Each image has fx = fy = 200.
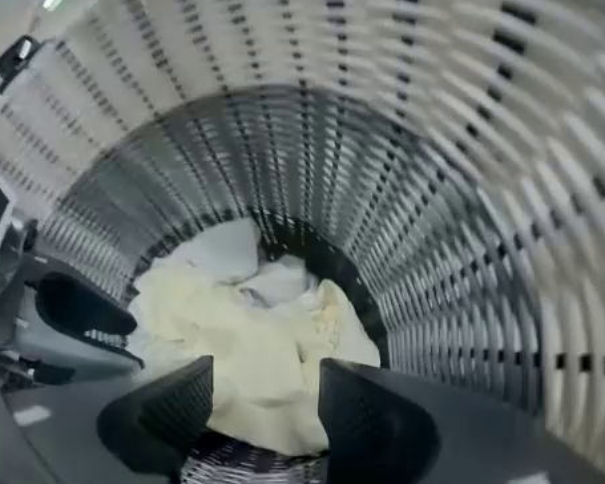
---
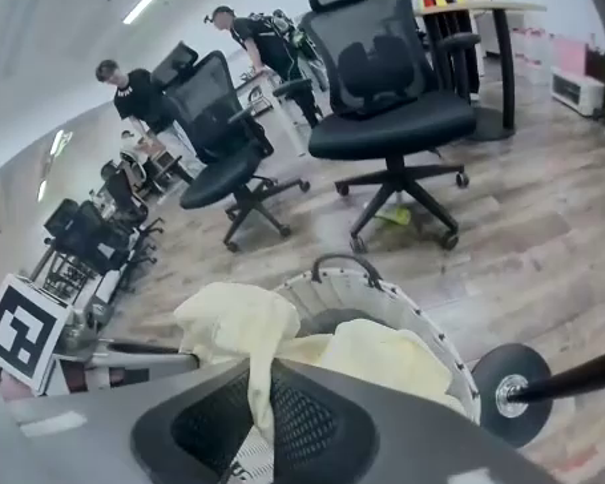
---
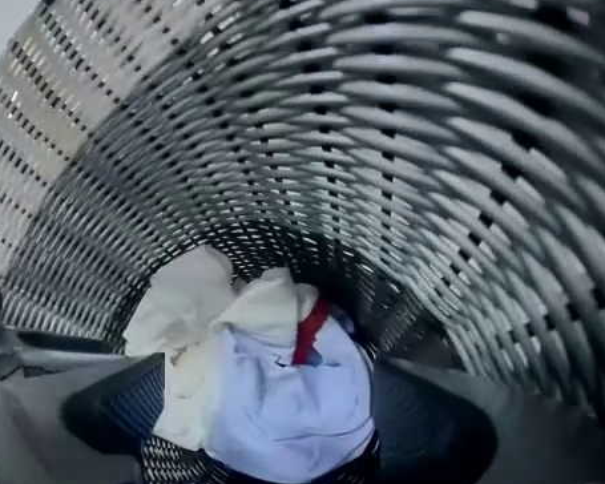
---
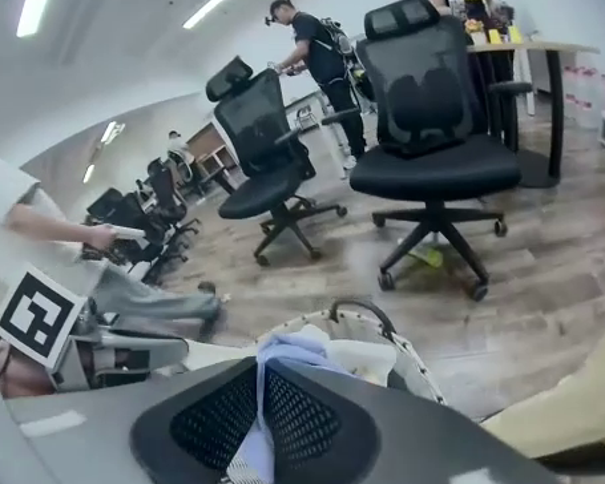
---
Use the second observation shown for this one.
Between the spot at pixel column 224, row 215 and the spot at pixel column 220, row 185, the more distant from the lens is the spot at pixel column 224, row 215.
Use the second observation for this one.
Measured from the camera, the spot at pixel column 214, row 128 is 1062 mm away.
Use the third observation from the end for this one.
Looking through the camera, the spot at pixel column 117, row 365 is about 106 mm away.
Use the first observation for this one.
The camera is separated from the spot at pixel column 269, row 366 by 169 mm.
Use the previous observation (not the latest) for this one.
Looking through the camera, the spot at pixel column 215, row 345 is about 167 mm away.
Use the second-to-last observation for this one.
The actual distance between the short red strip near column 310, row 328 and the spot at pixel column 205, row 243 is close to 139 mm.
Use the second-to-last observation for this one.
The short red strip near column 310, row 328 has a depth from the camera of 171 mm.
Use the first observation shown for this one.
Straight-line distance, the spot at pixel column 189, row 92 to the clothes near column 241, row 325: 230 mm.
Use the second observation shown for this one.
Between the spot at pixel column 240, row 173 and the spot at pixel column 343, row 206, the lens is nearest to the spot at pixel column 240, row 173.
